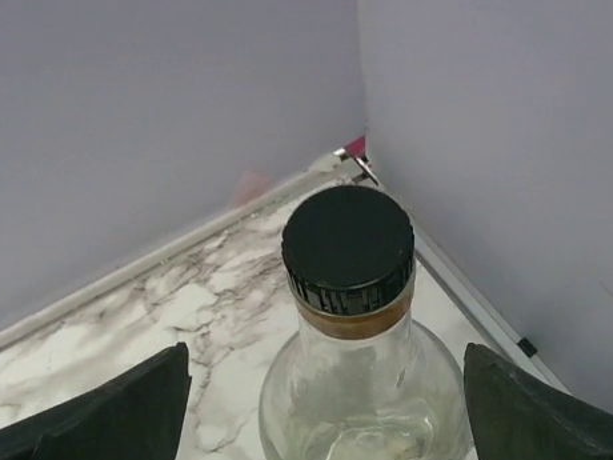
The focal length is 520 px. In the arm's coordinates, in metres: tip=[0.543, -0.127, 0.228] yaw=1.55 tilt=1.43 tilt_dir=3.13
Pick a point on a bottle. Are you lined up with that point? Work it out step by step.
Bottle: at (363, 420)
Spot straight below the gripper: (324, 360)
Error right in the picture ≈ 0.009 m
Error up in the picture ≈ -0.010 m
Picture right, in the arm's axes = (cos(yaw), sin(yaw)) = (cos(1.55), sin(1.55)) = (0.021, 1.000)
Picture up, in the arm's axes = (-sin(yaw), cos(yaw)) = (-1.000, 0.021)
Move = error right · picture right + error up · picture up = 0.009 · (0.021, 1.000) + (-0.010) · (-1.000, 0.021) = (0.010, 0.009) m
New position = tip + move = (0.543, -0.127) + (0.010, 0.009) = (0.553, -0.118) m
Length of the move = √(0.010² + 0.009²) = 0.013 m
Lined up (within 0.02 m)? 0.013 < 0.02, so yes
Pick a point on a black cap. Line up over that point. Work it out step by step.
Black cap: at (348, 242)
Spot straight below the gripper: (324, 360)
Error right in the picture ≈ 0.011 m
Error up in the picture ≈ 0.003 m
Picture right, in the arm's axes = (cos(yaw), sin(yaw)) = (cos(1.55), sin(1.55)) = (0.021, 1.000)
Picture up, in the arm's axes = (-sin(yaw), cos(yaw)) = (-1.000, 0.021)
Move = error right · picture right + error up · picture up = 0.011 · (0.021, 1.000) + 0.003 · (-1.000, 0.021) = (-0.003, 0.011) m
New position = tip + move = (0.543, -0.127) + (-0.003, 0.011) = (0.540, -0.116) m
Length of the move = √((-0.003)² + 0.011²) = 0.011 m
Lined up already (within 0.02 m)? 0.011 < 0.02, so yes
